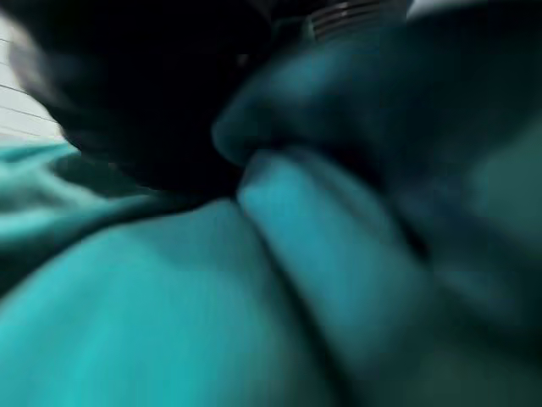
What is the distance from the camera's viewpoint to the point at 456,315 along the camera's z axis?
0.133 feet

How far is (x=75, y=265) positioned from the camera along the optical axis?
4.5cm

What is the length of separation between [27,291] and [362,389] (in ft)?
0.168

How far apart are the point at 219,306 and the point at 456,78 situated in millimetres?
60

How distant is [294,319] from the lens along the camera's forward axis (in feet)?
0.194

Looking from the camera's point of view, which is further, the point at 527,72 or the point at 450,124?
the point at 450,124

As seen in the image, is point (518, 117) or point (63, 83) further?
point (63, 83)

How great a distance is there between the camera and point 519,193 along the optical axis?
0.041 metres

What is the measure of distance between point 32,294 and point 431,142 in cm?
7.6

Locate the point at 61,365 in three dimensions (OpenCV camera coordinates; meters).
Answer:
(-0.022, 0.017, 0.030)

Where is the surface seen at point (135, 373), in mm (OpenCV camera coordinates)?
(-15, 20, 34)

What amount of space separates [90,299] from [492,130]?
7.0 centimetres

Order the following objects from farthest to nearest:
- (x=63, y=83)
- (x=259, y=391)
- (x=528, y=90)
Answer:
1. (x=63, y=83)
2. (x=259, y=391)
3. (x=528, y=90)

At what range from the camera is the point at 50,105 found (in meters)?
0.075

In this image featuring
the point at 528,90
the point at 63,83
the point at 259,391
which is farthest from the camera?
the point at 63,83

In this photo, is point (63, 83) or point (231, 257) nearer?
point (231, 257)

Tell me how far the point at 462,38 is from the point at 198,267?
0.061m

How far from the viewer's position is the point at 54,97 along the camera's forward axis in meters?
0.073

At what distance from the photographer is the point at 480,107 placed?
4.9cm

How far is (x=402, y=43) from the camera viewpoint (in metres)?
0.036

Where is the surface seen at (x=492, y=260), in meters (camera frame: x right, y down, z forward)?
(0.041, 0.008, 0.047)

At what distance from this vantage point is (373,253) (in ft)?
0.199

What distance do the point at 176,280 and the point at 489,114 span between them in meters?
0.063
